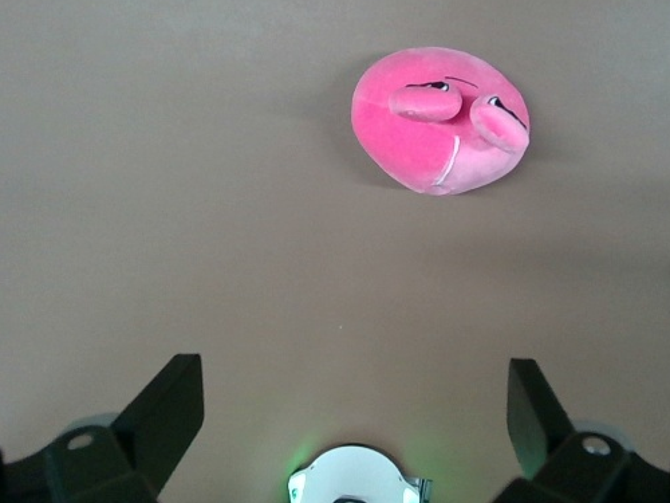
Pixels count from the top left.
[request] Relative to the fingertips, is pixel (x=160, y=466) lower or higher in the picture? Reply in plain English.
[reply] Pixel (x=160, y=466) is lower in the picture.
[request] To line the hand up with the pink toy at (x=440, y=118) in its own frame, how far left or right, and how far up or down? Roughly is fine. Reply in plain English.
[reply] You'd move 5 cm to the right and 10 cm up.
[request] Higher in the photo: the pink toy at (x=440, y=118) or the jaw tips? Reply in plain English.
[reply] In the photo, the pink toy at (x=440, y=118) appears higher than the jaw tips.
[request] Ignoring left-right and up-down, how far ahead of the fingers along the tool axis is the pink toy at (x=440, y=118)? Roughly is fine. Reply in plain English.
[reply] Around 29 cm forward.
